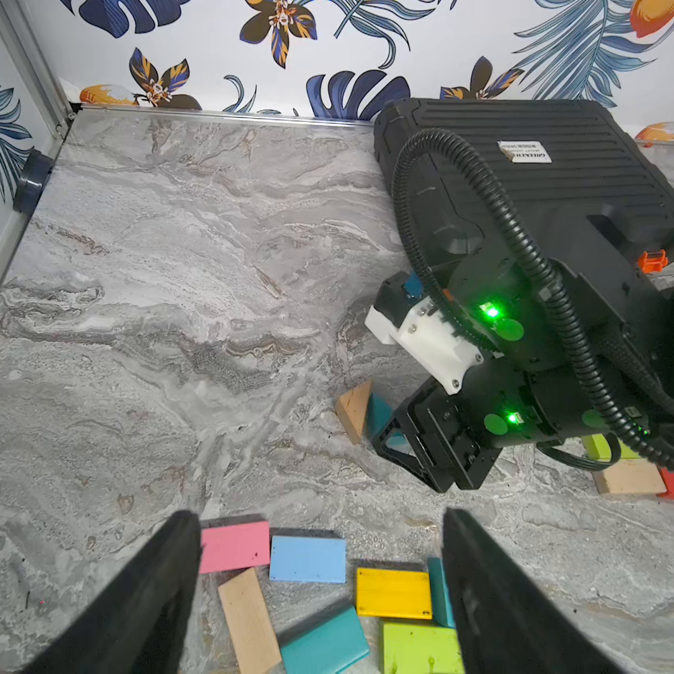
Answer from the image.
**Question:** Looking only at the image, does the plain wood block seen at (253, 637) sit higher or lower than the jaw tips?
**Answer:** Lower

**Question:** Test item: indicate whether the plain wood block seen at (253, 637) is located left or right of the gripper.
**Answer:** Left

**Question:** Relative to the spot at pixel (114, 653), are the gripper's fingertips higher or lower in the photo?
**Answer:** Higher

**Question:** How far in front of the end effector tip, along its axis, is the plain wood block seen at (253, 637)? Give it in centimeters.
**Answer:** Approx. 8.5 centimeters

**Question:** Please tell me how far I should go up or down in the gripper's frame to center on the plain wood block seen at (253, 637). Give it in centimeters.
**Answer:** Down: 23.1 centimeters

